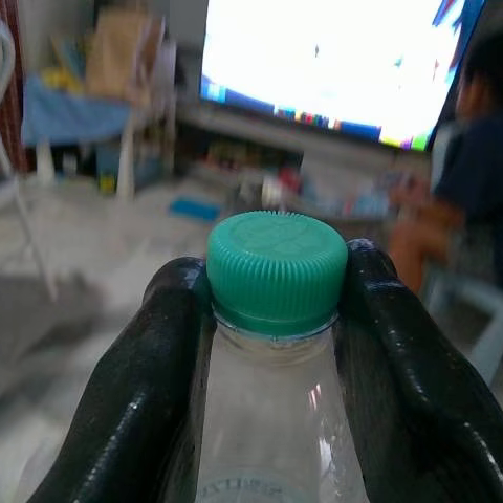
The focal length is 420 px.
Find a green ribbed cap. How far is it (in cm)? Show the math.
Position in the image: (275, 315)
Opposite edges: (207, 270), (342, 279)
Size in the image = √((342 − 207)² + (279 − 270)²) = 135 px
True size ≈ 2.7 cm
Distance = focal length × true size ÷ size in the image = 420 × 2.7 ÷ 135 = 8.4 cm
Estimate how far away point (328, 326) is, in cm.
8.7
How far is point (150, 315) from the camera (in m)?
0.070
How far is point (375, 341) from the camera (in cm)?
6.9
